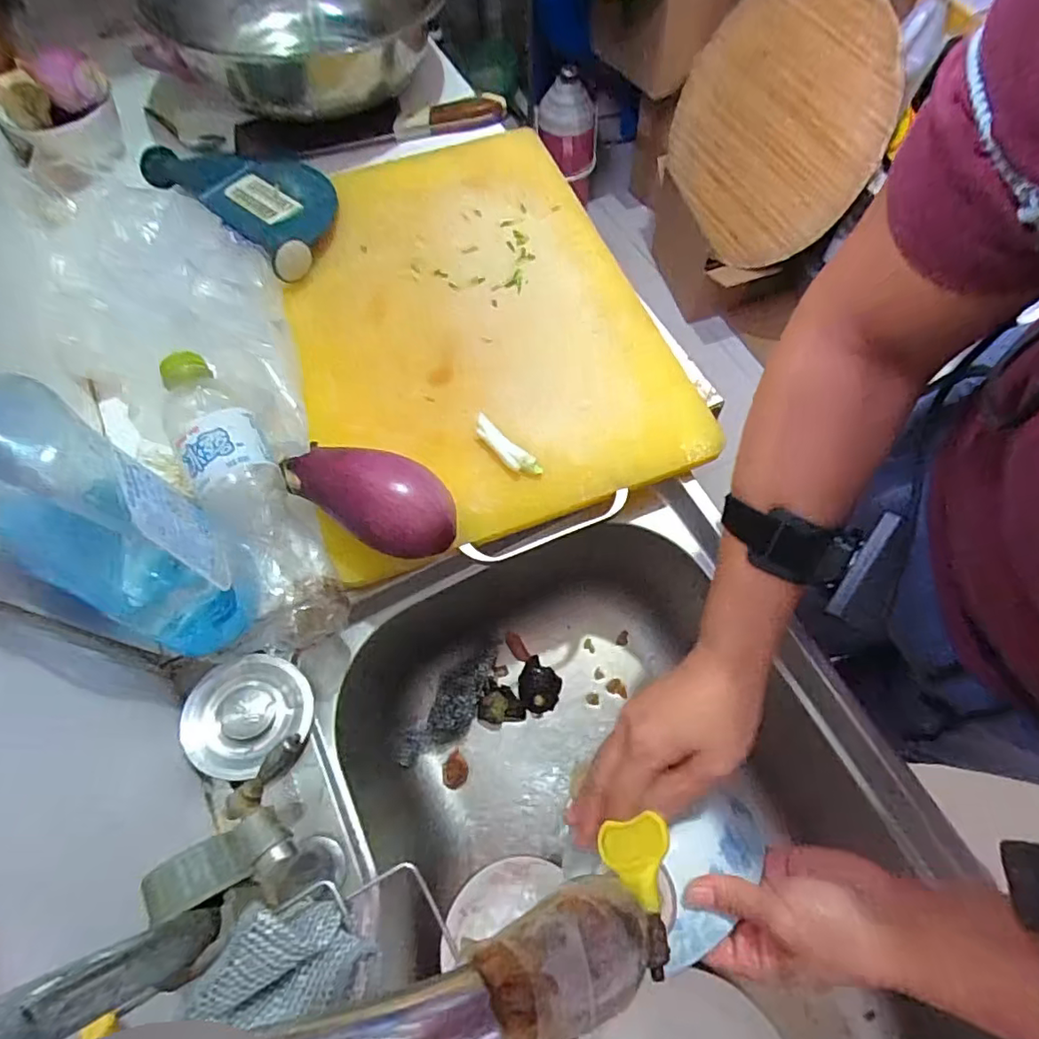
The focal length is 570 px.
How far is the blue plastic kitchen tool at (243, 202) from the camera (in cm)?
57.2
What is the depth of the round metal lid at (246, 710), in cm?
40.4
